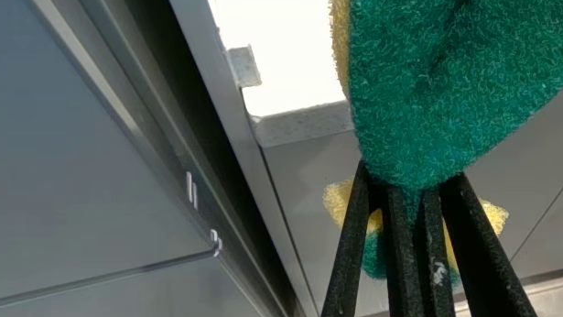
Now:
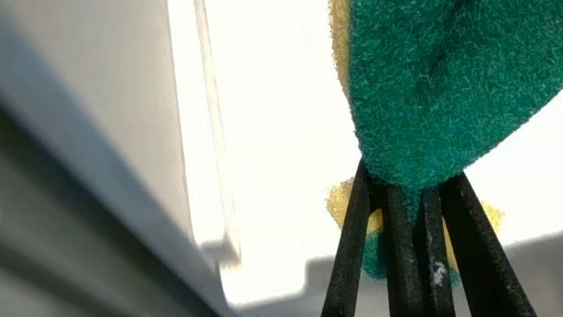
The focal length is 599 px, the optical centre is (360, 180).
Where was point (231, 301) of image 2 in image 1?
[250, 119]
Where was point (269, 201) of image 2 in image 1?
[284, 36]
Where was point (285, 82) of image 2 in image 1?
out of view
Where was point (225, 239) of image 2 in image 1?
[247, 52]
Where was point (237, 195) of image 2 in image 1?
[255, 31]
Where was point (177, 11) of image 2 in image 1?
out of view
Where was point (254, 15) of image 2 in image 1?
out of view
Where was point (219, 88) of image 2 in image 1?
out of view
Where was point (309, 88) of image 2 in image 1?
out of view
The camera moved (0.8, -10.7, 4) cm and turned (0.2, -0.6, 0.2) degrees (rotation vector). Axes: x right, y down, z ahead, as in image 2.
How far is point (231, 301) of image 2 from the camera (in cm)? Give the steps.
Match in image 1: (250, 119)
Lens distortion: small
Corrected for the turn = (250, 119) rotated by (-0.2, 0.6, -0.2) degrees = (256, 122)
Shift in y = 122 - 301 = -179 px
Pixels from centre = 122 - 180 = -58 px
Depth = (focal length * move down - pixels from centre * move ahead) / shift = (599 * (-10.7) - (-58) * 4) / (-179) = (-6409.3 - (-232)) / (-179) = -6177.3 / (-179) = 34.5 cm
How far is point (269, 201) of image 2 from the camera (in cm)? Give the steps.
Match in image 1: (284, 36)
Lens distortion: small
Corrected for the turn = (284, 36) rotated by (-0.2, 0.6, -0.2) degrees = (290, 39)
Shift in y = 39 - 201 = -162 px
Pixels from centre = 39 - 180 = -141 px
Depth = (focal length * move down - pixels from centre * move ahead) / shift = (599 * (-10.7) - (-141) * 4) / (-162) = (-6409.3 - (-564)) / (-162) = -5845.3 / (-162) = 36.1 cm
